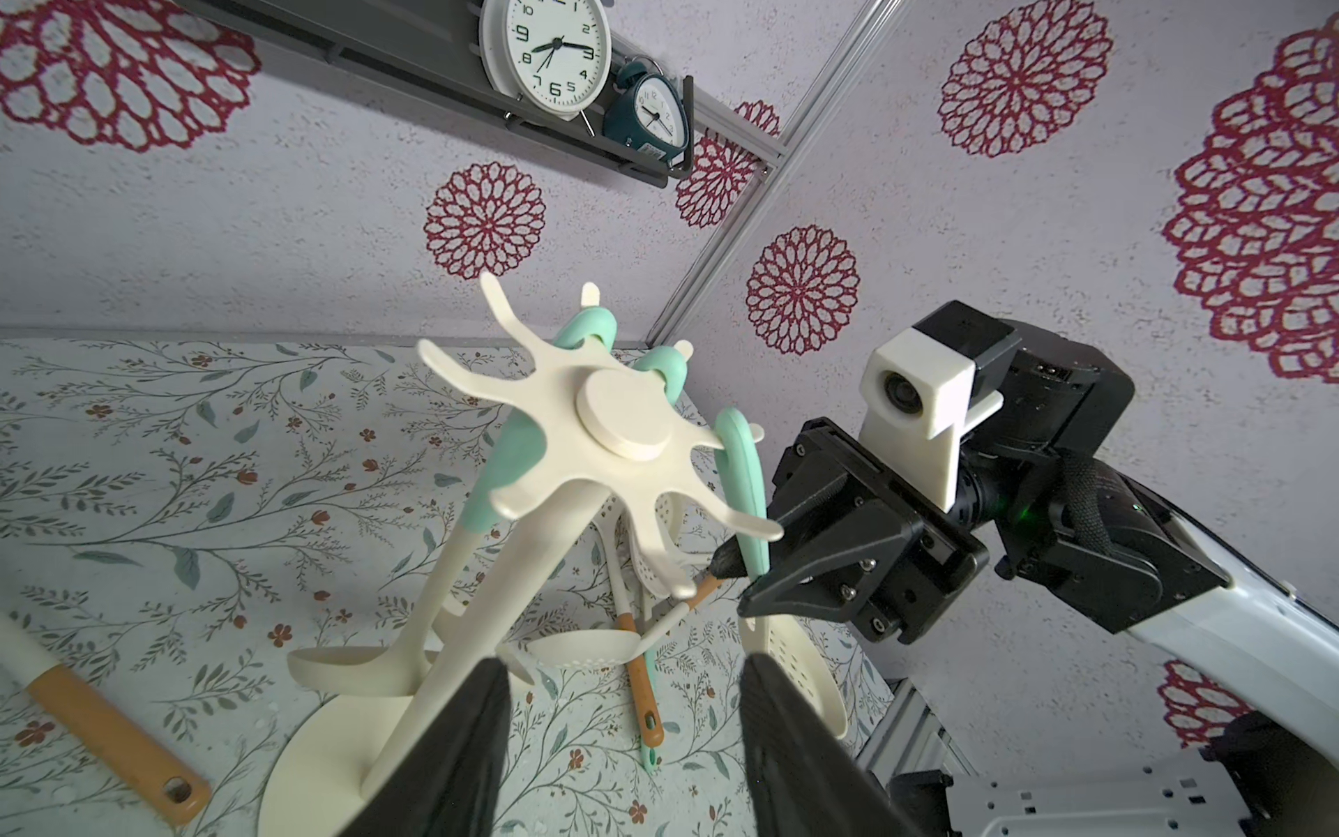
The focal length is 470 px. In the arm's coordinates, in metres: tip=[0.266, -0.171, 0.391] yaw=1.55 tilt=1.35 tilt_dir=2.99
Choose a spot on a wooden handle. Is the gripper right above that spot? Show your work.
Wooden handle: at (155, 774)
Spot straight below the gripper: below the picture
Offset right in the picture ≈ -0.142 m
Offset up in the picture ≈ 0.043 m
Picture right, in the arm's axes = (cos(yaw), sin(yaw)) = (cos(1.55), sin(1.55)) = (0.021, 1.000)
Picture up, in the arm's axes = (-sin(yaw), cos(yaw)) = (-1.000, 0.021)
Move = offset right * picture right + offset up * picture up = -0.142 * (0.021, 1.000) + 0.043 * (-1.000, 0.021) = (-0.046, -0.141) m
Goal = tip + move = (0.266, -0.171) + (-0.046, -0.141) = (0.220, -0.312) m
Distance to move = sqrt((-0.046)^2 + (-0.141)^2) = 0.148 m
Lined up (within 0.02 m)? 0.148 >= 0.02, so no
